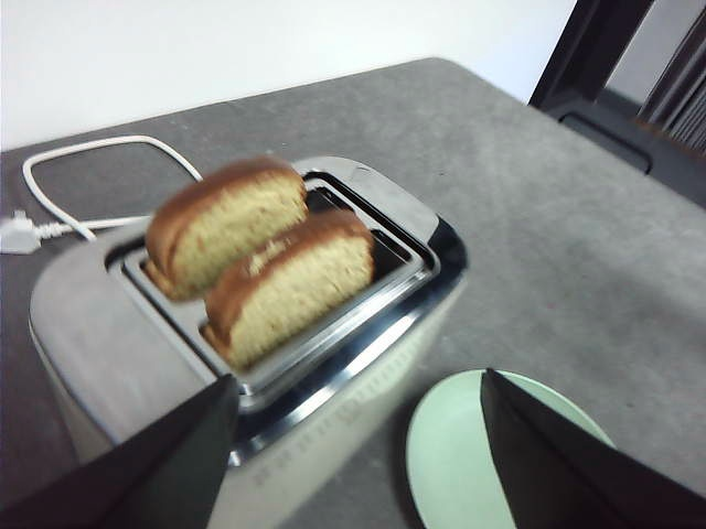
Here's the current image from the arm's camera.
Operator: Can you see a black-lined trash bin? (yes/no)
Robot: No.
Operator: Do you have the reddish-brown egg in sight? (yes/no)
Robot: No.
